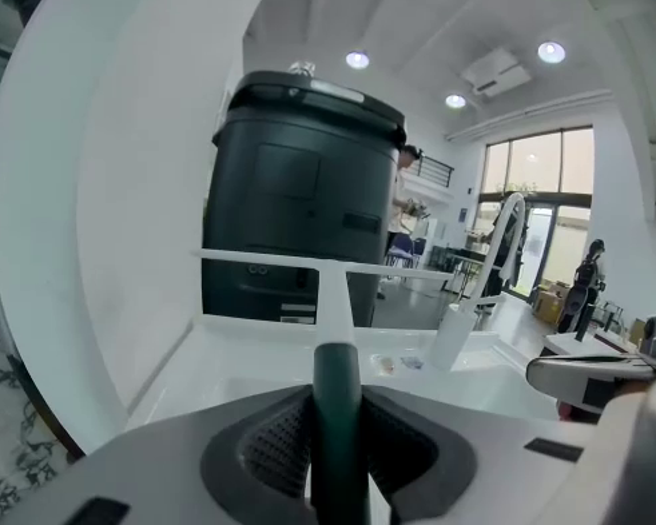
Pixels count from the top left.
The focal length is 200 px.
How far does the spot at (x=382, y=369) lie from the point of view of this shot in m? No need to be exact. Leave out the unit.

0.29

Estimate depth: the spot at (x=230, y=199). (Unit: m) No need to be exact. Leave out the unit.

0.46

Could you figure out which of the spot at (x=489, y=397) and the spot at (x=370, y=302) is farther away?

spot at (x=370, y=302)

In this image, is the spot at (x=293, y=210) over 0.3 metres away from the camera?

Yes

Which object, the spot at (x=392, y=330) or the spot at (x=181, y=130), has more distance to the camera?

spot at (x=392, y=330)

